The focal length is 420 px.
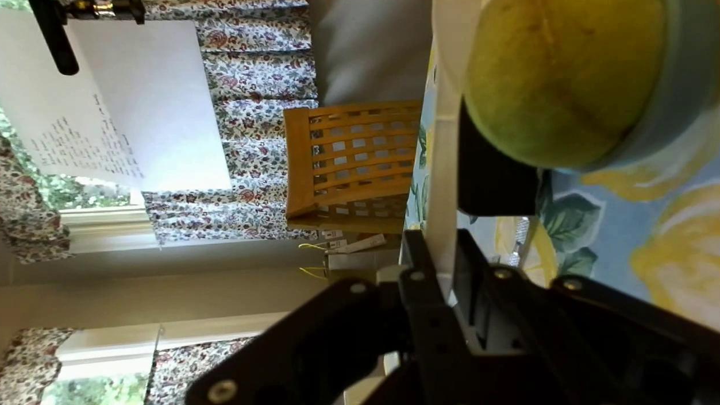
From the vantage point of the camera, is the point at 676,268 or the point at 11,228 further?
the point at 11,228

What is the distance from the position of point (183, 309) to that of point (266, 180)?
645 millimetres

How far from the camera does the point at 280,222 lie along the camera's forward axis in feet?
5.551

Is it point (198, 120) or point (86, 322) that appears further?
point (86, 322)

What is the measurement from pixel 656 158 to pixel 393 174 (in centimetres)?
105.6

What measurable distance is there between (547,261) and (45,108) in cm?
160.8

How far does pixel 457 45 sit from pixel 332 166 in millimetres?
1105

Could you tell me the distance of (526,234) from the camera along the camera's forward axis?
0.252 m

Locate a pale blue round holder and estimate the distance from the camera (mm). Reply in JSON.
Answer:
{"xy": [696, 70], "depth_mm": 130}

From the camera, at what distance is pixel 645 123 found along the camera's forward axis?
0.135m

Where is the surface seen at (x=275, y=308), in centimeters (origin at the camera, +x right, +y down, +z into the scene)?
(-34.6, 43.7, 172.8)

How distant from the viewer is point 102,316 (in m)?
1.655

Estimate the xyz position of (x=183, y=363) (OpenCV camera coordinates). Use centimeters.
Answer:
(-63.3, 57.8, 151.4)

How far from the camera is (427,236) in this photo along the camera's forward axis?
0.516ft

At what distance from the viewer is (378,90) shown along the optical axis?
1476 millimetres

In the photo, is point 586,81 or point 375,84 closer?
point 586,81

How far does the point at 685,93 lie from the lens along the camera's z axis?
0.133 metres

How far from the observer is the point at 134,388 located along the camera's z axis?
58.37 inches
